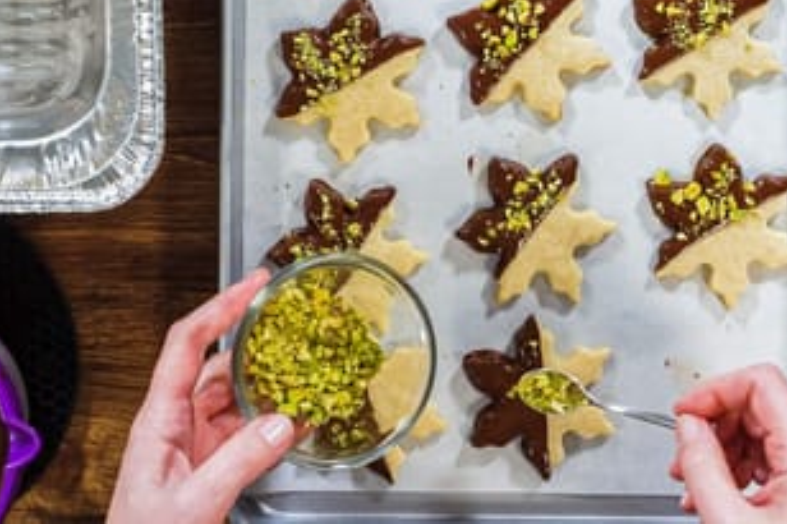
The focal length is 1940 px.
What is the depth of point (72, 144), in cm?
97.1
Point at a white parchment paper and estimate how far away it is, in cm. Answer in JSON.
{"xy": [604, 103], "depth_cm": 102.7}
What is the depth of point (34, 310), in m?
1.008
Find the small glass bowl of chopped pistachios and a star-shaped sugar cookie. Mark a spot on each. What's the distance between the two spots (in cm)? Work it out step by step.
Small glass bowl of chopped pistachios: at (336, 359), depth ≈ 93.8 cm
Star-shaped sugar cookie: at (527, 42), depth ≈ 101.3 cm
Offset in the image plane ≈ 18.4 cm
Depth offset = 101.3 - 93.8 = 7.5 cm
Distance = √(offset in the image plane² + depth offset²) = √(18.4² + 7.5²) = 19.9 cm
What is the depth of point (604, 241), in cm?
102.3
